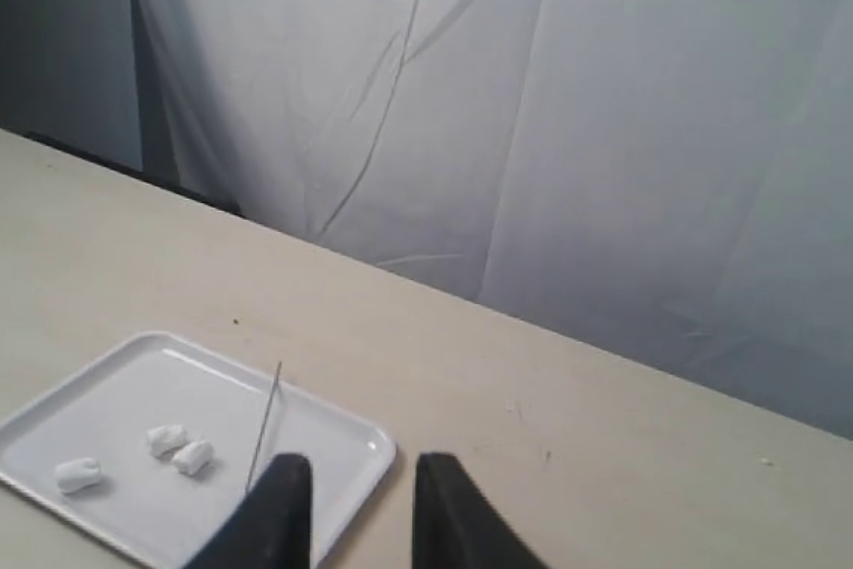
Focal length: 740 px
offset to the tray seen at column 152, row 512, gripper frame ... Left 142 millimetres, down 233 millimetres, forward 324 millimetres.
